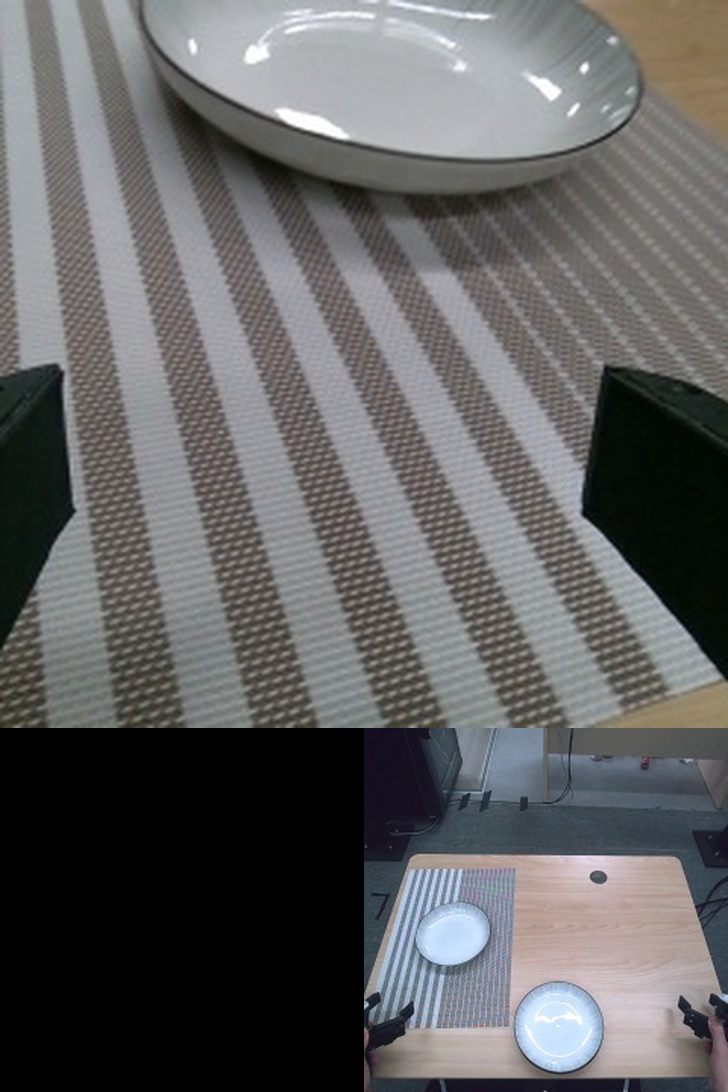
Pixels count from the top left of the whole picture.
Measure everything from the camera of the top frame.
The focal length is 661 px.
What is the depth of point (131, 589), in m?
0.13
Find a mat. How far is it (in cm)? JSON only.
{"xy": [311, 457], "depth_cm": 15.1}
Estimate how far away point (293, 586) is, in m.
0.13
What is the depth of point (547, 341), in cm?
18.3
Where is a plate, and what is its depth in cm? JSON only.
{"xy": [392, 80], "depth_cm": 26.7}
